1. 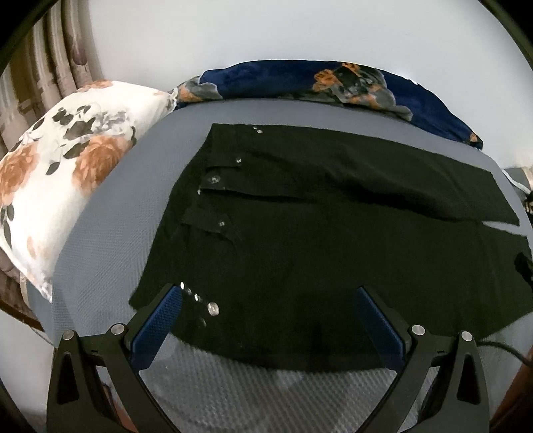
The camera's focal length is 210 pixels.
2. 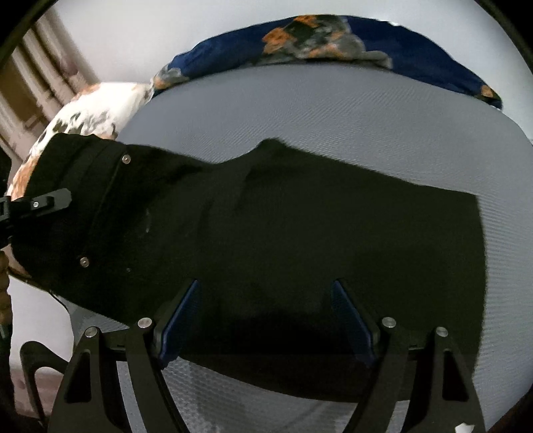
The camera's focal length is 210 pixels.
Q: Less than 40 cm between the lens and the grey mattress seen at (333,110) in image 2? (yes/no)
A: yes
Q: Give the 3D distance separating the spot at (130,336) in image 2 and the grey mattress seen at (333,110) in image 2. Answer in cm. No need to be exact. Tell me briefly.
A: Around 33 cm, point to point.
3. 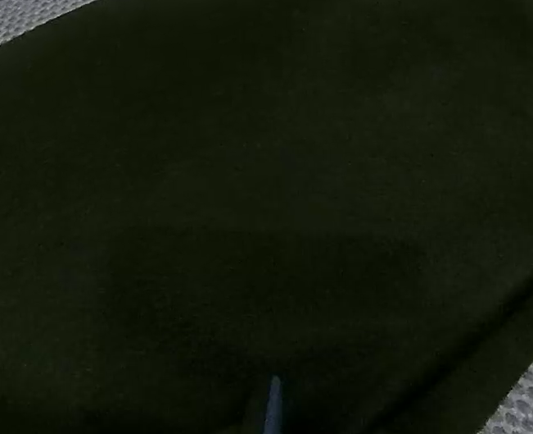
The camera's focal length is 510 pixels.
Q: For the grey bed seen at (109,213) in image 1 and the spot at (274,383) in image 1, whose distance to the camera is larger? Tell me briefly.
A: The grey bed seen at (109,213) in image 1, by depth.
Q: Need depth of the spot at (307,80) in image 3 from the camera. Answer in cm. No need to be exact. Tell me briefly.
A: 18 cm from the camera.
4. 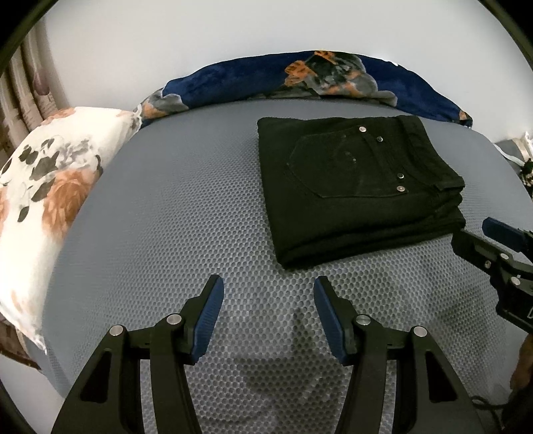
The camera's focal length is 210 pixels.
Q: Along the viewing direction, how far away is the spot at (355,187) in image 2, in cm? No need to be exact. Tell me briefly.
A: 19 cm from the camera.
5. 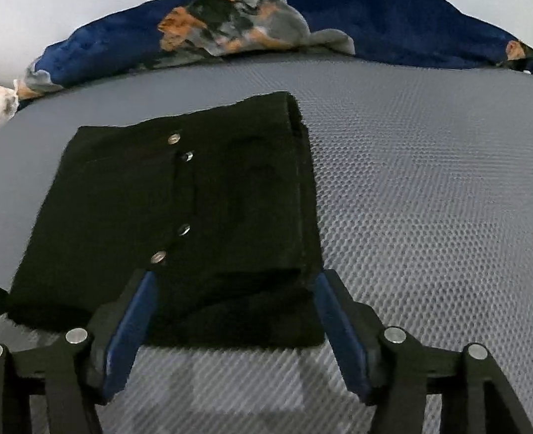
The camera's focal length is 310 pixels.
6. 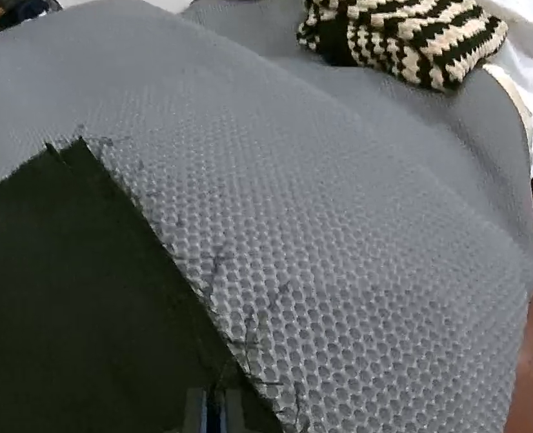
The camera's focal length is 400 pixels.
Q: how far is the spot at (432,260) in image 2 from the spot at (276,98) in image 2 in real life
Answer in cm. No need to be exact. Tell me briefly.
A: My estimate is 33 cm.
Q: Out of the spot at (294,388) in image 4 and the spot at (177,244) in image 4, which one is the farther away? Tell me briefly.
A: The spot at (177,244) in image 4 is further away.
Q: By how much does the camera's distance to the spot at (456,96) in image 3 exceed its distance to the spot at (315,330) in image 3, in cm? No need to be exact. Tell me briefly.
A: My estimate is 6 cm.
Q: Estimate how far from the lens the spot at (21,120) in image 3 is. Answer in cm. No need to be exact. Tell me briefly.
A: The camera is 16 cm from the spot at (21,120) in image 3.
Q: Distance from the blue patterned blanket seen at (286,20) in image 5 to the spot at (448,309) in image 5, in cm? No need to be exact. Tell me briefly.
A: I get 38 cm.
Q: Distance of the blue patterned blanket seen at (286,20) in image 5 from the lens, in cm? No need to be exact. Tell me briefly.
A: I'd estimate 36 cm.
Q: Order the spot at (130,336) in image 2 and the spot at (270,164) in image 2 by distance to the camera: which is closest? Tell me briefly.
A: Should be the spot at (130,336) in image 2.
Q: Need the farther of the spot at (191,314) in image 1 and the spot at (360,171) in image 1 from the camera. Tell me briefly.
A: The spot at (360,171) in image 1, by depth.
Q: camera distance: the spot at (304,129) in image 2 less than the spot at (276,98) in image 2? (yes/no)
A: yes
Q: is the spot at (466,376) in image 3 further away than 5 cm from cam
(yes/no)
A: yes
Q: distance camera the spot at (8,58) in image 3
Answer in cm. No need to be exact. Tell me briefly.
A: 18 cm or so.
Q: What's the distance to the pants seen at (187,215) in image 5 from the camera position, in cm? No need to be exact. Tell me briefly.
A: Approximately 22 cm.
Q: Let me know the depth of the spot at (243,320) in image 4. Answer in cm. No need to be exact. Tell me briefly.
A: Around 16 cm.
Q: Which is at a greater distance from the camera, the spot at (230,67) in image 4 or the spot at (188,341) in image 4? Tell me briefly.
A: My answer is the spot at (230,67) in image 4.
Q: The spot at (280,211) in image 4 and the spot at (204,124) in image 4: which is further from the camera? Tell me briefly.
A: The farther one is the spot at (204,124) in image 4.
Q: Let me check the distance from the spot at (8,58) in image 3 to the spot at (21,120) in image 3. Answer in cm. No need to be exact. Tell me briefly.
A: I get 4 cm.
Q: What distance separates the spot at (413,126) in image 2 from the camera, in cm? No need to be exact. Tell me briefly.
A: It's about 21 cm away.
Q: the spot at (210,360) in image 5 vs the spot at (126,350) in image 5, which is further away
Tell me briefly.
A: The spot at (210,360) in image 5 is deeper.
